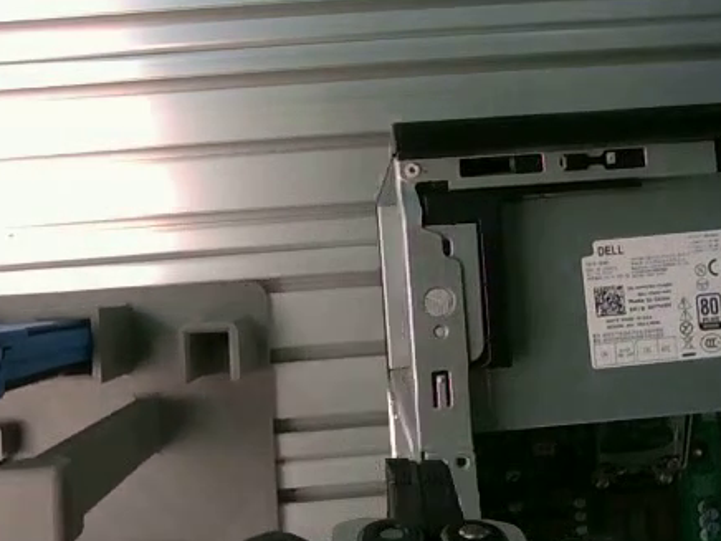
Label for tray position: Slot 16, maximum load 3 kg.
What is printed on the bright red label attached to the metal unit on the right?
The label is not red; it is white with dark printing.
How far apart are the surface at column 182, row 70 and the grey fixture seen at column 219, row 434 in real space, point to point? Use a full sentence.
The vector from the surface at column 182, row 70 to the grey fixture seen at column 219, row 434 has a length of 20.8 centimeters.
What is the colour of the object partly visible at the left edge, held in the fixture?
Blue
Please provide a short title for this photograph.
Opened computer chassis beside a fixture
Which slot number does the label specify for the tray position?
The label specifies slot 16.
